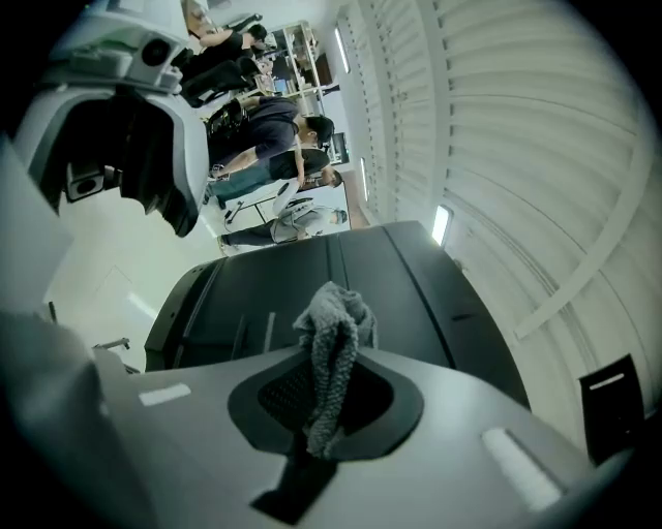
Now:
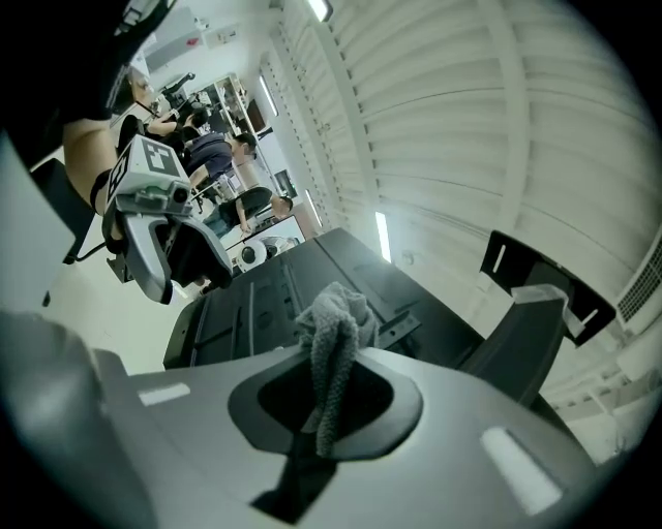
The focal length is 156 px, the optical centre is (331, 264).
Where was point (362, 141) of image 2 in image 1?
[443, 121]
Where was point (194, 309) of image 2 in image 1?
[193, 283]
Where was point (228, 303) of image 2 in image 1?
[236, 292]
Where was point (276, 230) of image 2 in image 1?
[320, 194]
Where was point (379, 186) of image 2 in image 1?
[447, 177]
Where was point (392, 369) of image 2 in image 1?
on the gripper
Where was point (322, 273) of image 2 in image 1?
[398, 306]
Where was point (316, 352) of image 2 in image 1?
on the gripper
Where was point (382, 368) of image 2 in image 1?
on the gripper
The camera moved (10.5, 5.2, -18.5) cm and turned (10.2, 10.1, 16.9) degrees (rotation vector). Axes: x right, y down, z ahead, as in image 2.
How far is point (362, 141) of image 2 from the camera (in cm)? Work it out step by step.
Same point in image 1: (443, 121)
Lens distortion: too large to triangulate
Depth ≈ 172.6 cm
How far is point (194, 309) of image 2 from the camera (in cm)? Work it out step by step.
Same point in image 1: (193, 283)
Lens distortion: too large to triangulate
Depth ≈ 42.5 cm
